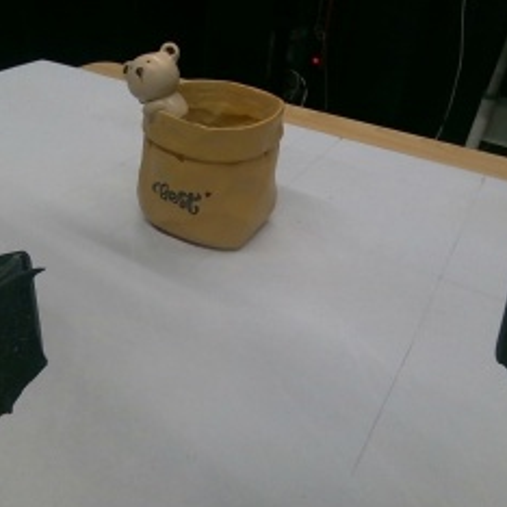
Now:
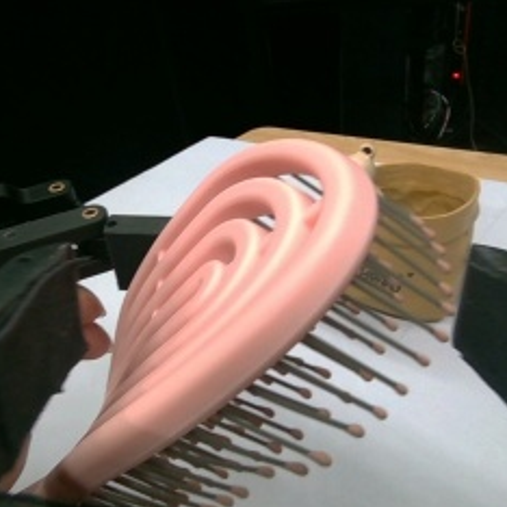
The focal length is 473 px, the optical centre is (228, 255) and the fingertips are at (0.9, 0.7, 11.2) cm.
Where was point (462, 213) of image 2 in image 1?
[260, 129]
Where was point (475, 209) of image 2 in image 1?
[277, 129]
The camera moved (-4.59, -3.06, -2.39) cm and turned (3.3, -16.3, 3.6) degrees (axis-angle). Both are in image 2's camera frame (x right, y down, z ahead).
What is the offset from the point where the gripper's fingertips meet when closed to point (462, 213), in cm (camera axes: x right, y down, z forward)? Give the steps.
Same point in image 1: (260, 129)
Lens distortion: small
Corrected for the turn = (260, 129) rotated by (-3.3, 16.3, -3.6) degrees = (392, 145)
Shift in x = 392 - 462 = -70 px
Pixels from centre = 392 - 228 = 164 px
Depth = (focal length * move right - pixels from centre * move ahead) / shift = (473 * (-4.59) - 164 * (-2.39)) / (-70) = (-2171.07 - (-391.96)) / (-70) = -1779.11 / (-70) = 25.4 cm
Right of the camera = (x - centre x) * depth / focal length = (462 - 228) * 25.4 / 473 = 12.6 cm
Down from the camera = (y - centre y) * depth / focal length = (213 - 255) * 25.4 / 473 = -2.3 cm
Offset = (right, down, depth) - fingertips = (12.6, -2.3, 25.4) - (0.9, 0.7, 11.2) = (11.7, -3.0, 14.2) cm
Is that point where the fingertips would close? no
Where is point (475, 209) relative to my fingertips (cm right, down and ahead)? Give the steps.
Same point in image 1: (277, 129)
Lens distortion: small
Corrected for the turn = (277, 129) rotated by (-3.3, 16.3, -3.6) degrees = (411, 143)
Shift in y = 143 - 209 = -66 px
Pixels from centre = 143 - 255 = -112 px
Depth = (focal length * move down - pixels from centre * move ahead) / shift = (473 * (-3.06) - (-112) * (-2.39)) / (-66) = (-1447.38 - 267.68) / (-66) = -1715.06 / (-66) = 26.0 cm
Right of the camera = (x - centre x) * depth / focal length = (475 - 228) * 26.0 / 473 = 13.6 cm
Down from the camera = (y - centre y) * depth / focal length = (209 - 255) * 26.0 / 473 = -2.5 cm
Offset = (right, down, depth) - fingertips = (13.6, -2.5, 26.0) - (0.9, 0.7, 11.2) = (12.7, -3.2, 14.8) cm
Is that point where the fingertips would close? no
